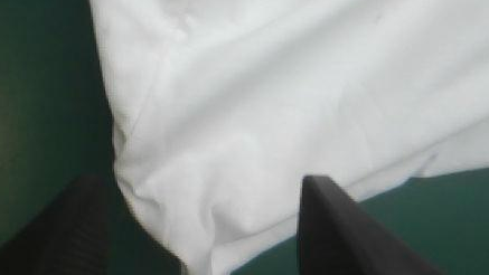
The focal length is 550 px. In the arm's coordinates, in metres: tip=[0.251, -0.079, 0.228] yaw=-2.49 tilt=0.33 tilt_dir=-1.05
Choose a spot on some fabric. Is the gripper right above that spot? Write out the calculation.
Fabric: pixel (323, 1)
Where the gripper would land: (192, 130)
Error right in the image ≈ 0.063 m
Error up in the image ≈ 0.056 m
Image right, in the arm's axes = (cos(yaw), sin(yaw)) = (cos(-2.49), sin(-2.49)) = (-0.795, -0.606)
Image up, in the arm's axes = (-sin(yaw), cos(yaw)) = (0.606, -0.795)
Move = error right × image right + error up × image up = 0.063 × (-0.795, -0.606) + 0.056 × (0.606, -0.795) = (-0.016, -0.083) m
New position = tip + move = (0.251, -0.079) + (-0.016, -0.083) = (0.235, -0.162) m
Distance to move = √((-0.016)² + (-0.083)²) = 0.085 m
Lined up (within 0.02 m)? 0.085 ≥ 0.02, so no
